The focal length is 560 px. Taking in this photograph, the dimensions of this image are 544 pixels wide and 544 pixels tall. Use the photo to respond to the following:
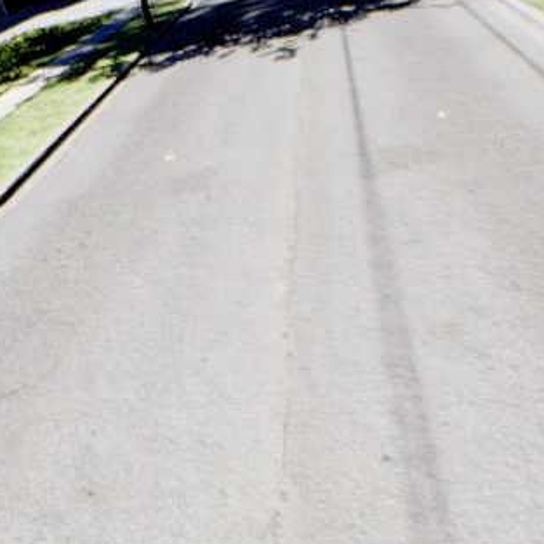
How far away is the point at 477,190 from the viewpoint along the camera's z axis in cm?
611

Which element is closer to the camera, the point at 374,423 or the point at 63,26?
the point at 374,423

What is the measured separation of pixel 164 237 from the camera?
247 inches

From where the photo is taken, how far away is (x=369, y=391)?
157 inches

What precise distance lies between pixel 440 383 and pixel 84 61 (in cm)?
1461

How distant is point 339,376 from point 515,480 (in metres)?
1.27

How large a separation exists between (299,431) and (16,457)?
2.05m

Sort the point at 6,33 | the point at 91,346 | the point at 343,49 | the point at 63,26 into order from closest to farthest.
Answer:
the point at 91,346 → the point at 343,49 → the point at 63,26 → the point at 6,33

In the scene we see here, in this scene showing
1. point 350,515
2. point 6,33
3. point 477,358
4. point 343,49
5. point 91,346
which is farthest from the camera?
point 6,33

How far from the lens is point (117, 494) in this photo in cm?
355

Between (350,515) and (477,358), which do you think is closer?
(350,515)

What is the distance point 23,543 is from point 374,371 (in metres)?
2.59

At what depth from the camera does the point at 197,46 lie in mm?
14722

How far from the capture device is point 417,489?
3.35 m

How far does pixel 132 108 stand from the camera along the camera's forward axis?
1086cm

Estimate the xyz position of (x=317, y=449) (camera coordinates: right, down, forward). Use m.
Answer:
(0.27, 1.14, 3.66)

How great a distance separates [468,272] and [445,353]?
3.42 ft

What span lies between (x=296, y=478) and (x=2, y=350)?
3.06 m

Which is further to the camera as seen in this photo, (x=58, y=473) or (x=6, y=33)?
(x=6, y=33)

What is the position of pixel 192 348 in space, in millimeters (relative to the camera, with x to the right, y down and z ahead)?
(-684, 637, 4626)

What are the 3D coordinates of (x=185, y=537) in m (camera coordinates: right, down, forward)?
(-0.52, 1.56, 3.26)

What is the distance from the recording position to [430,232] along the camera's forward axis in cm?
555

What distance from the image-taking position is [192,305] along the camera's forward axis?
5.12 metres
